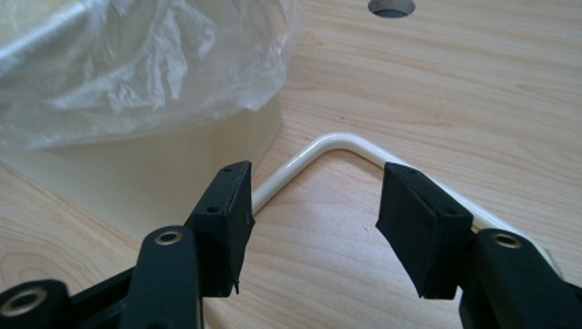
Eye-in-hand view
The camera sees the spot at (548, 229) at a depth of 18 centimetres.
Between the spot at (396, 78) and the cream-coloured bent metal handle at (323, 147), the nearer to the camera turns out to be the cream-coloured bent metal handle at (323, 147).
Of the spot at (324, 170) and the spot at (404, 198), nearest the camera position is the spot at (404, 198).
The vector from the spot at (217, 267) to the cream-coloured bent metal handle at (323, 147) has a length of 15 centimetres.
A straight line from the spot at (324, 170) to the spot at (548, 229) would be 14 centimetres long.
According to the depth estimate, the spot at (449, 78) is 25 centimetres from the camera.
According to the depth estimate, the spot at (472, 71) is 26 centimetres from the camera.
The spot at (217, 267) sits 7 centimetres from the camera.
